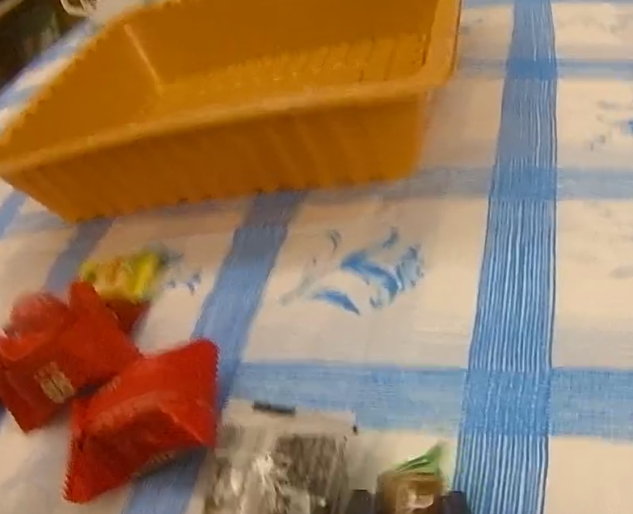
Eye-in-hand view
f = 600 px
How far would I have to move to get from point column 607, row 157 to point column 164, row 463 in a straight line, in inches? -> 9.2 inches
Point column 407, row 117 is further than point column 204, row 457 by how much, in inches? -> 1.7 inches
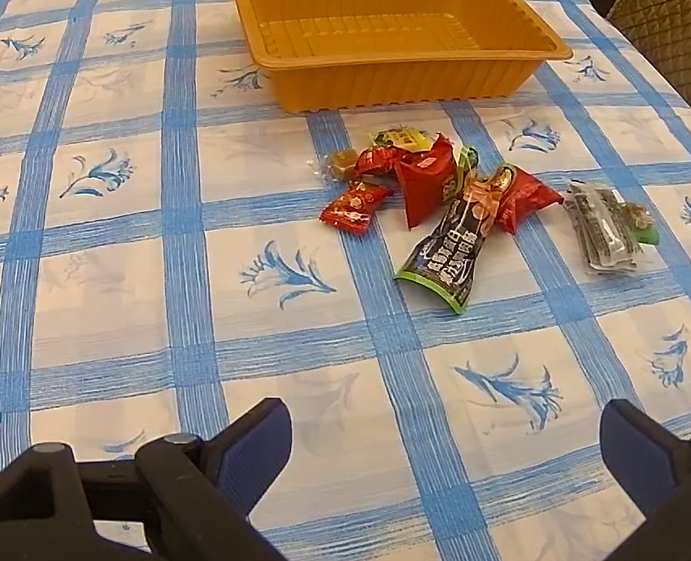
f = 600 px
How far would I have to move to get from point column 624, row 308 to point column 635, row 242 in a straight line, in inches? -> 2.2 inches
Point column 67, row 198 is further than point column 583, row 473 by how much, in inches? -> 4.0 inches
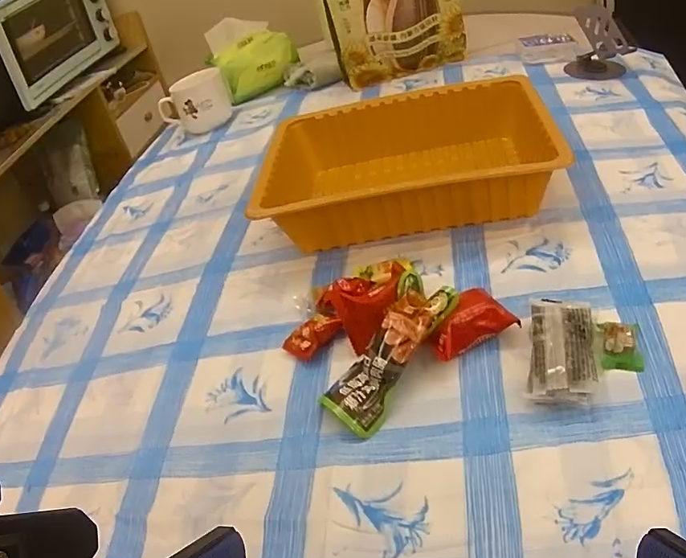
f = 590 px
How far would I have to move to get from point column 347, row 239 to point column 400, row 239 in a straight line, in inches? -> 1.9 inches
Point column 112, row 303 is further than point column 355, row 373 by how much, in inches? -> 7.9 inches
